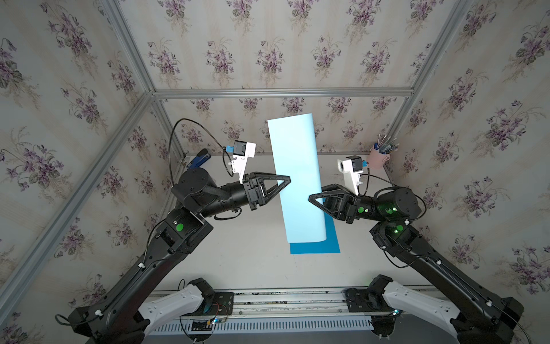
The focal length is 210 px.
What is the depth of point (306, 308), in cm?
74.2
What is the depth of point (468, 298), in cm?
40.8
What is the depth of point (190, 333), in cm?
69.2
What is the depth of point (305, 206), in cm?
50.6
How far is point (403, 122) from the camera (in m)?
1.081
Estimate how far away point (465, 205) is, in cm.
74.8
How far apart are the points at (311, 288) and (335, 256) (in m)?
0.164
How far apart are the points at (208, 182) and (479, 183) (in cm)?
86.5
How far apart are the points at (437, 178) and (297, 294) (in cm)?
73.9
